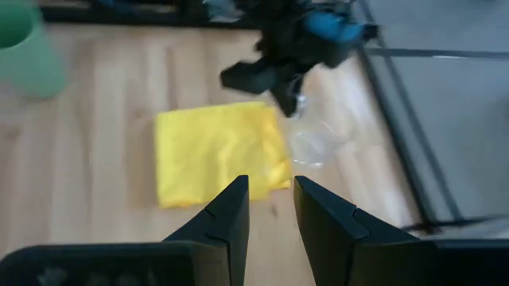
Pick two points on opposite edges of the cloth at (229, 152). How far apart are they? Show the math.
Real span ~ 20.9 cm
Edge pixels: (156, 159), (285, 148)
Apparent span = sqrt((285 - 156)**2 + (159 - 148)**2) = 129 px
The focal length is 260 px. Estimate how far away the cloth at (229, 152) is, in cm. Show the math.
Distance = focal length * real span / apparent span = 260 * 20.9 / 129 = 42.1 cm
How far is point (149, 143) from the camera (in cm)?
40.6
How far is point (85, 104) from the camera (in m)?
0.40
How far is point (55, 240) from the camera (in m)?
0.33
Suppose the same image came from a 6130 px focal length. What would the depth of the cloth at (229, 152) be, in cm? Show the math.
Distance = focal length * real span / apparent span = 6130 * 20.9 / 129 = 993.2 cm
